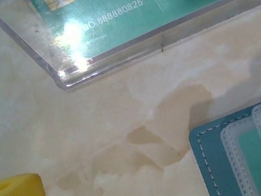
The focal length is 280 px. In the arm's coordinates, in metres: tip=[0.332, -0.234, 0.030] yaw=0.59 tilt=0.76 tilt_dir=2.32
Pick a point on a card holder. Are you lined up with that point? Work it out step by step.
Card holder: at (220, 164)
Where the gripper would land if lowered straight down: (177, 187)
Error right in the picture ≈ 0.017 m
Error up in the picture ≈ 0.009 m
Picture right, in the arm's axes = (cos(yaw), sin(yaw)) = (cos(0.59), sin(0.59)) = (0.831, 0.556)
Picture up, in the arm's axes = (-sin(yaw), cos(yaw)) = (-0.556, 0.831)
Move = error right × picture right + error up × picture up = 0.017 × (0.831, 0.556) + 0.009 × (-0.556, 0.831) = (0.009, 0.017) m
Goal = tip + move = (0.332, -0.234) + (0.009, 0.017) = (0.341, -0.217) m
Length of the move = √(0.009² + 0.017²) = 0.019 m
Lined up (within 0.02 m)? 0.019 < 0.02, so yes
